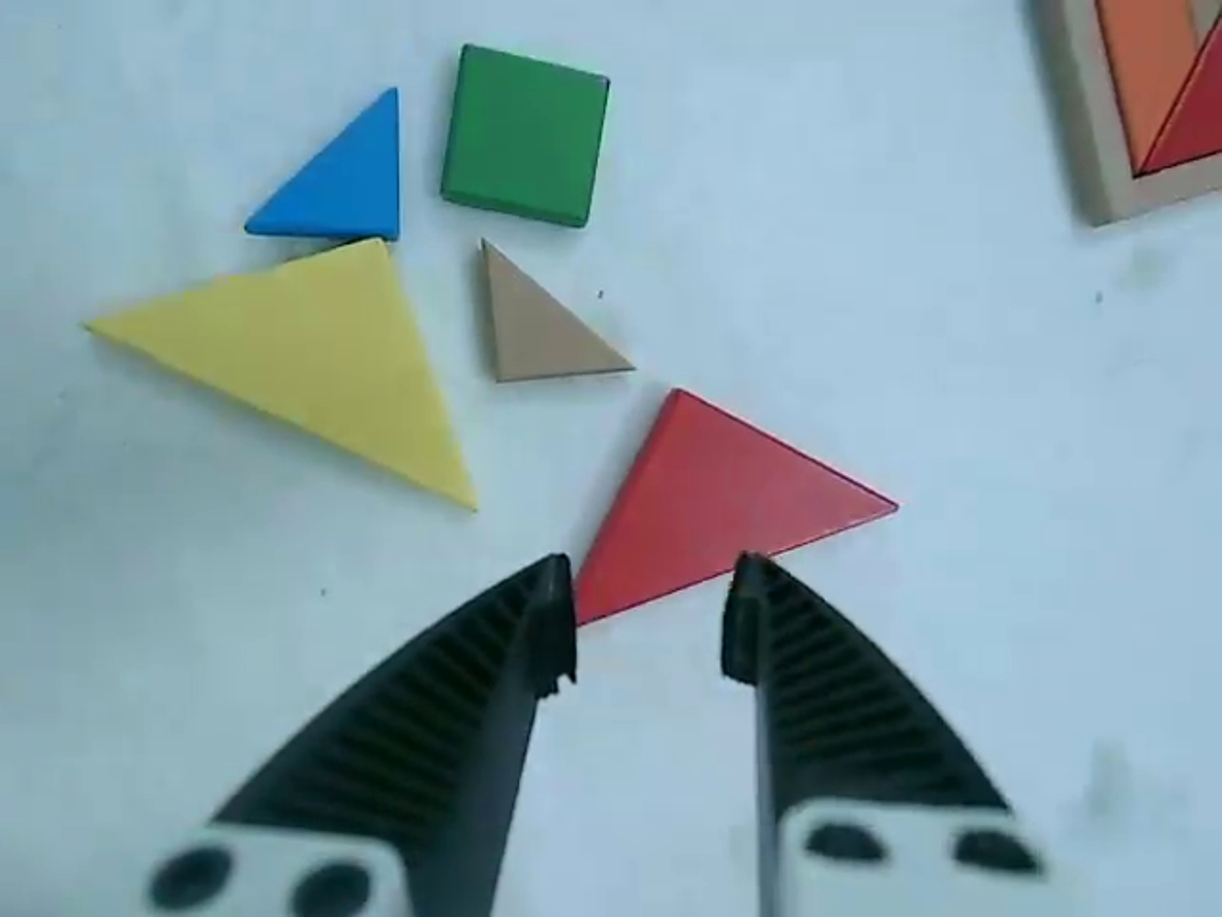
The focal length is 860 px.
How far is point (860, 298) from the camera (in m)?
0.221
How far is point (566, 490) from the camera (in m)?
0.214
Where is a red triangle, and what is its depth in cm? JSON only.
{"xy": [715, 488], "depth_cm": 21.1}
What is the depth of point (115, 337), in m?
0.189
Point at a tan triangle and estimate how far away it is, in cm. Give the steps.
Location: (541, 342)
Edge pixels: (497, 377), (559, 305)
Size in pixels = sqrt((559 - 497)^2 + (377 - 305)^2) = 95 px
Physical size ≈ 2.2 cm
Depth = focal length * physical size / size in pixels = 860 * 2.2 / 95 = 19.9 cm
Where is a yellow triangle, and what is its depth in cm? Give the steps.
Location: (312, 339)
Edge pixels: (280, 417), (363, 241)
Size in pixels = sqrt((363 - 280)^2 + (417 - 241)^2) = 195 px
Physical size ≈ 4.4 cm
Depth = focal length * physical size / size in pixels = 860 * 4.4 / 195 = 19.4 cm
